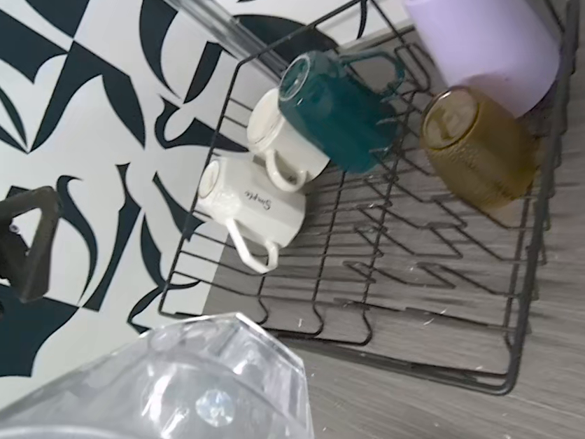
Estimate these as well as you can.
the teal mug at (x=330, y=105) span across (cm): 11.7
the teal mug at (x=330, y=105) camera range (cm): 44.3
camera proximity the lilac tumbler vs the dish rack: lilac tumbler
